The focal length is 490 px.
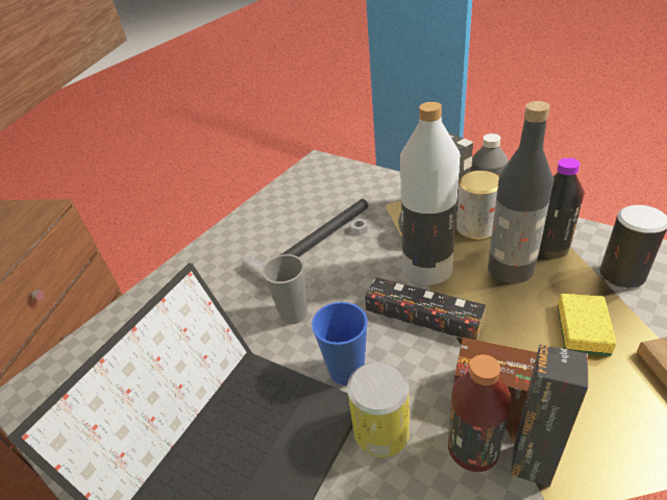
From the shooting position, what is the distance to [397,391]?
588mm

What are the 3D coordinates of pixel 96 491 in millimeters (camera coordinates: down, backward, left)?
(291, -571, 286)

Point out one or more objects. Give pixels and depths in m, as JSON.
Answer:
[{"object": "bottle", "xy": [522, 202], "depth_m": 0.746}, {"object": "can", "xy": [379, 408], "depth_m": 0.572}]

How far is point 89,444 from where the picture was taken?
56.7 centimetres

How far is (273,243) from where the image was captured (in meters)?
1.007

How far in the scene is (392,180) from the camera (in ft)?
3.723

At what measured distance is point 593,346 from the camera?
0.718 metres

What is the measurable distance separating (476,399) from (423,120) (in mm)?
385

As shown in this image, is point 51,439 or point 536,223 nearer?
point 51,439

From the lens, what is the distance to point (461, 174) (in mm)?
927

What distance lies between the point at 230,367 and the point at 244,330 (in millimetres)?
98

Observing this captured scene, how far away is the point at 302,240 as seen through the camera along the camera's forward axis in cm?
96.3

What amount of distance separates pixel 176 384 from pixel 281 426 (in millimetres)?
157

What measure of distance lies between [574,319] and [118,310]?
2.552 ft

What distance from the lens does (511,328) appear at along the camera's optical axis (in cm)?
77.9

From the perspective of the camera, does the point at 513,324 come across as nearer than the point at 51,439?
No

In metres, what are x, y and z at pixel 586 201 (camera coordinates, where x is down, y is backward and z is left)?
(-0.214, -2.235, -1.109)

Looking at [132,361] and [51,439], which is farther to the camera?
[132,361]
